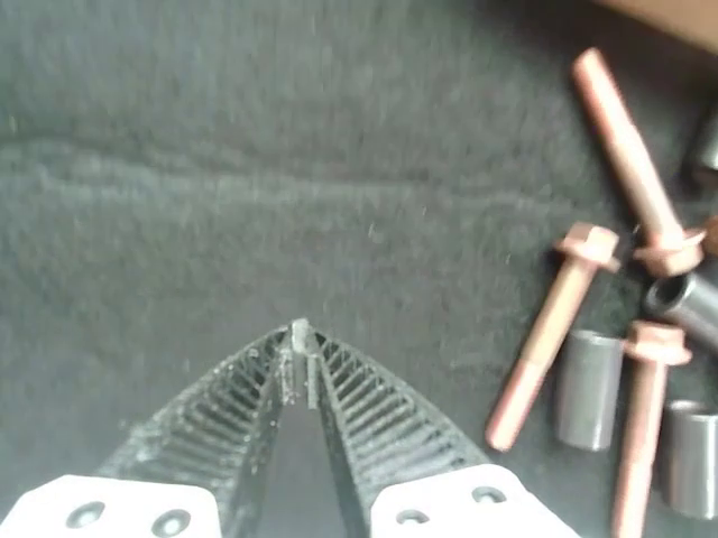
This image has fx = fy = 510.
So how far away from us is point (148, 238) in this picture?
Point (148, 238) sits about 138 mm away.
So how far away from us is point (435, 204) in this picture?
Point (435, 204) sits about 146 mm away.
So how far away from us is point (502, 365) in this picture?
Point (502, 365) sits about 151 mm away.
